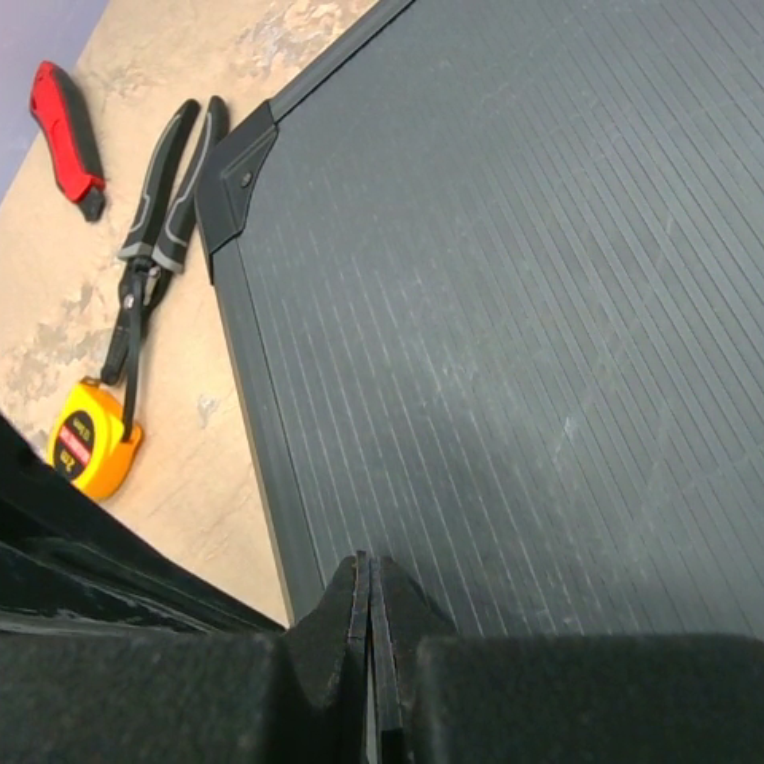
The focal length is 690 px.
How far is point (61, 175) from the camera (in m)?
0.47
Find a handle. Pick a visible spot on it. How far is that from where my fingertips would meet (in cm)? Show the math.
Where the fingertips would meet: at (372, 561), depth ≈ 14.6 cm
Handle: at (171, 245), depth ≈ 38.9 cm
Ahead = object depth − fingertip depth = 38.9 − 14.6 = 24.3 cm
Right of the fingertips ≈ -11.7 cm
Down from the fingertips ≈ -11.8 cm
Distance = √(ahead² + right² + down²) = √(24.3² + (-11.7)² + (-11.8)²) = 29.4 cm
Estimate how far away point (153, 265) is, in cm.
39.8
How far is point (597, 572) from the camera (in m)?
0.13
